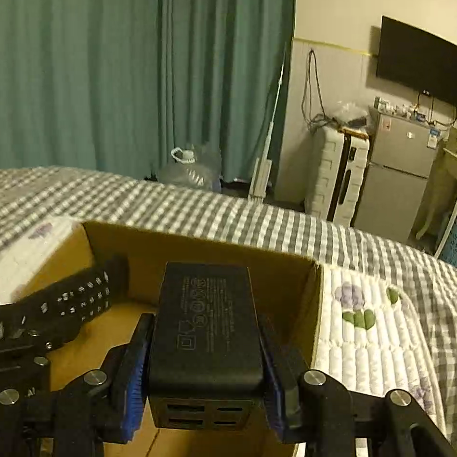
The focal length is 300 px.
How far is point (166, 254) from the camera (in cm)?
26.7
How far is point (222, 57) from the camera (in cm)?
181.6
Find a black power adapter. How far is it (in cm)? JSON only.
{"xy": [205, 365], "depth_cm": 8.6}
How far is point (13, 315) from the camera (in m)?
0.149
